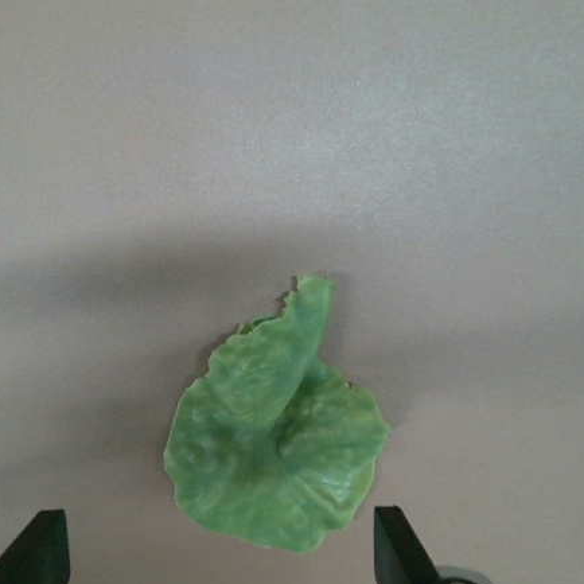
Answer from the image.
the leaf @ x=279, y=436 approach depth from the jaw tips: 0.095 m
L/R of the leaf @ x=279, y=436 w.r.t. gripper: right
